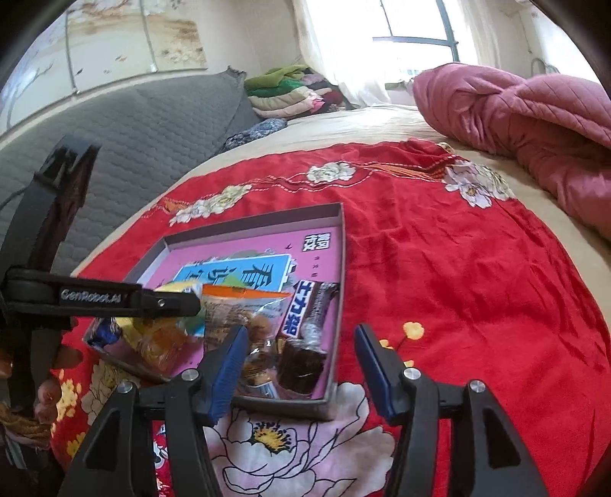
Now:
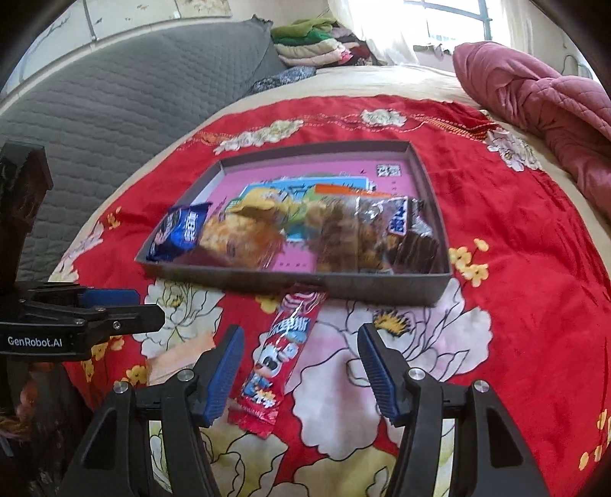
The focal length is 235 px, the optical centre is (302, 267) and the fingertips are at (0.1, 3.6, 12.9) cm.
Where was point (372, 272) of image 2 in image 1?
[244, 387]
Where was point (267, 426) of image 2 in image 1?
out of view
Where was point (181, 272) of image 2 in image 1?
[111, 359]
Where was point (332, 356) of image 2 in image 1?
[213, 460]
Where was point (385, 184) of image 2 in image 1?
[307, 261]
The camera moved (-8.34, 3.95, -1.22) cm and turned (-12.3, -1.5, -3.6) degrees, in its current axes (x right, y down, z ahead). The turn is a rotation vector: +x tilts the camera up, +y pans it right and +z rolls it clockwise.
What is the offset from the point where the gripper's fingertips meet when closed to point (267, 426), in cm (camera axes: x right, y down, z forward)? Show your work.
Match in image 1: out of view, so can't triangulate
Depth by eye ~ 11.2 cm
Right of the camera ~ -2.0 cm
Down from the camera ~ 9.2 cm
From the fingertips = (right, down, depth) - fingertips = (-2.0, 9.2, 11.2) - (0.1, 3.6, 12.9) = (-2.1, 5.6, -1.7) cm
If I closed now, would that point be between the fingertips? no
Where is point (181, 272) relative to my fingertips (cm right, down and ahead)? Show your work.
Match in image 1: (111, 359)
Lens distortion: too large to triangulate
Depth by eye ~ 19.7 cm
Right of the camera ~ -11.2 cm
Down from the camera ~ 0.5 cm
From the fingertips = (right, down, depth) - fingertips = (-11.2, 0.5, 19.7) - (0.1, 3.6, 12.9) = (-11.3, -3.1, 6.8) cm
If I closed now, would that point be between the fingertips? no
